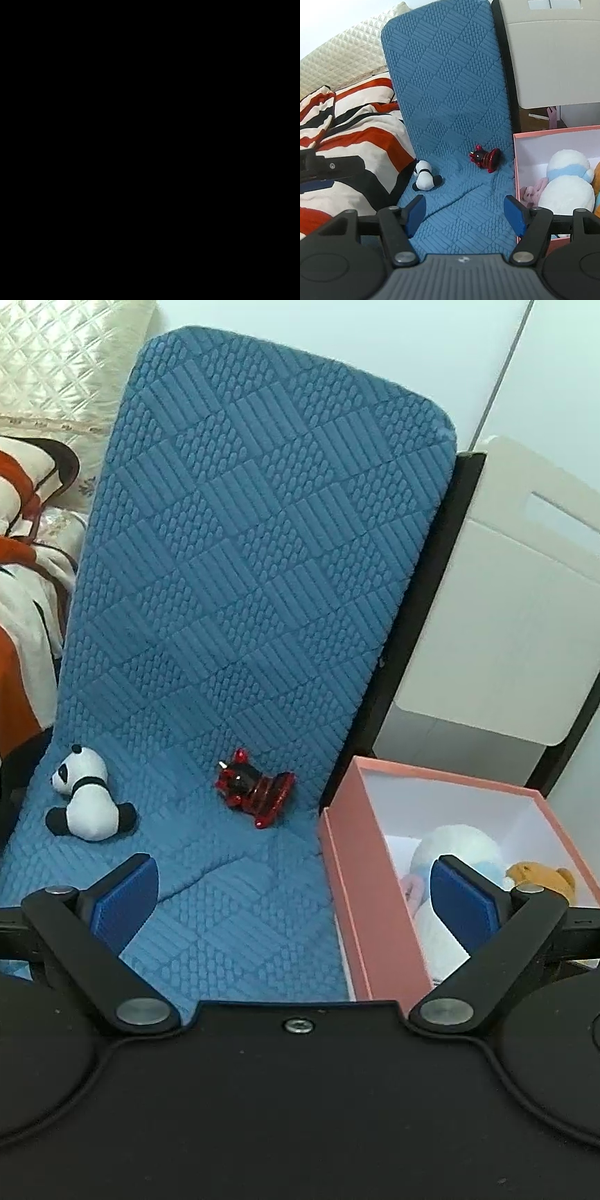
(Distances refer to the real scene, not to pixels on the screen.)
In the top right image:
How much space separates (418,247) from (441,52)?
20.44 inches

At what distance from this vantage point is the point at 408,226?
0.09m

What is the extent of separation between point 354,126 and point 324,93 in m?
0.52

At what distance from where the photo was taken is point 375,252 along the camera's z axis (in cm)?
5.7

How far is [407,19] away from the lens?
0.48 metres

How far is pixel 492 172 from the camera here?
23.67 inches

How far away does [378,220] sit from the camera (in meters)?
0.09

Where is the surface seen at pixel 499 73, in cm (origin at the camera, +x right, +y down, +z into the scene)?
(12.7, -20.2, 48.8)

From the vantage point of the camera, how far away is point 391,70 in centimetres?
57.7

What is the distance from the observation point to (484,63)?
1.609 ft

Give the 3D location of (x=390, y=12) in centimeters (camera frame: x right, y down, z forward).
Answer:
(-35.7, -78.4, 90.3)

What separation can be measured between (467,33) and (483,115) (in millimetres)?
241

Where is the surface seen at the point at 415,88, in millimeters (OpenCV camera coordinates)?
(-109, -189, 592)

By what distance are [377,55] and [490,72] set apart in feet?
2.77

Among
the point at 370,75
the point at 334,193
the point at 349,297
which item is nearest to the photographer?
the point at 349,297

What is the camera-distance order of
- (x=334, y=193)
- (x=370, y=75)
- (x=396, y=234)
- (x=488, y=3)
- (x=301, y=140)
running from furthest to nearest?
1. (x=370, y=75)
2. (x=301, y=140)
3. (x=334, y=193)
4. (x=488, y=3)
5. (x=396, y=234)

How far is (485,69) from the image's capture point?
49.8cm

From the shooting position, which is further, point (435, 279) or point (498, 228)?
point (498, 228)

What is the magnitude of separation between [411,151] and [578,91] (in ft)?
1.99

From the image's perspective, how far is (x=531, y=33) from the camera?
40.2 centimetres

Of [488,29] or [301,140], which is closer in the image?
[488,29]

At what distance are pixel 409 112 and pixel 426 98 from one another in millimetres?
82

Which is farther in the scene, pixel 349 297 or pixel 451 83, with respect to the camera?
pixel 451 83
